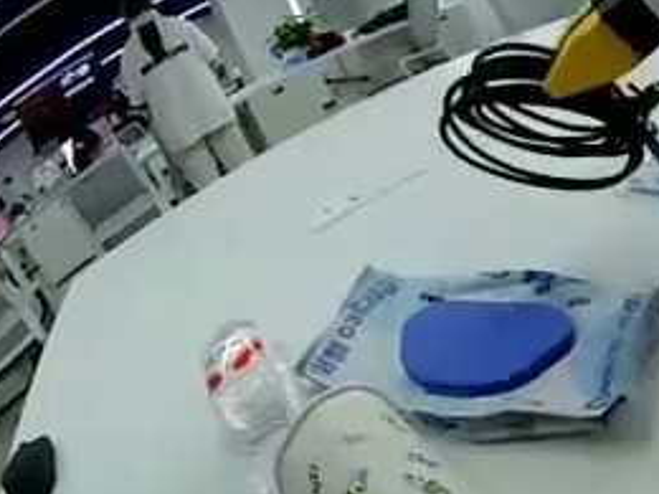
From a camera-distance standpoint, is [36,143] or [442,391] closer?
[442,391]

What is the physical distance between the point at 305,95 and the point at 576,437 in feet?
10.929

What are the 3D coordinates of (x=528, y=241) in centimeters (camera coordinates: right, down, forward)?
(14.8, -0.6, 38.2)

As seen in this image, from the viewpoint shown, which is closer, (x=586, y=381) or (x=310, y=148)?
(x=586, y=381)

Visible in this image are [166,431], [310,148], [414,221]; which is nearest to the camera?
[166,431]

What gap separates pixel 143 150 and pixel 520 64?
2.832m

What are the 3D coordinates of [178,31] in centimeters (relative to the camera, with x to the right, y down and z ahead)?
(-83.5, -114.5, 261.1)

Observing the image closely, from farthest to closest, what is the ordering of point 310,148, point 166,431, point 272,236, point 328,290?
1. point 310,148
2. point 272,236
3. point 328,290
4. point 166,431

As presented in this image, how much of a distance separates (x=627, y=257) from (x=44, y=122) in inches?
132.08

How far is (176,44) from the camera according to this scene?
2590 mm

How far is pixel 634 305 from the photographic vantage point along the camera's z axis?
0.250m

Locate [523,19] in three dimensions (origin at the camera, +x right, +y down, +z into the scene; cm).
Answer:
(62.7, -82.4, 167.3)

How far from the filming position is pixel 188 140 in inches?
107.07

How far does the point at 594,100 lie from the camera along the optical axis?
22.5 cm

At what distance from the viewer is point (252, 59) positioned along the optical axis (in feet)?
18.330

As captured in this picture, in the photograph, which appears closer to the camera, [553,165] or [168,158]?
[553,165]

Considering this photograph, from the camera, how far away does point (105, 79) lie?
307.7 centimetres

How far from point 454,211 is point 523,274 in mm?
158

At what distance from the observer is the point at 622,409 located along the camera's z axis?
217 mm

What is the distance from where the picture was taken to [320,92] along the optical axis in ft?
11.177

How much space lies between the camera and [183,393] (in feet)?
1.409

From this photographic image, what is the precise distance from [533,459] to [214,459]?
0.701 ft

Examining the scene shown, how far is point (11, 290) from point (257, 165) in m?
1.996
